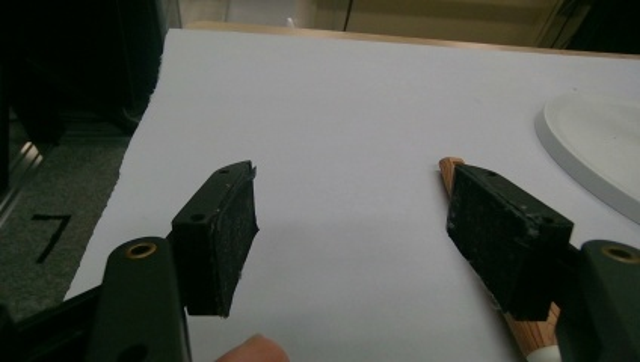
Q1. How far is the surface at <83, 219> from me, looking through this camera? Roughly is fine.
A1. That's 947 millimetres.

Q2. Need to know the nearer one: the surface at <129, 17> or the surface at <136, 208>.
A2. The surface at <136, 208>, I think.

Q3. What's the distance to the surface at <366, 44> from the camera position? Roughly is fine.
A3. Estimated at 380 millimetres.

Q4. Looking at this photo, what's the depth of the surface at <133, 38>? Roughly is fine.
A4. Depth: 1095 millimetres.

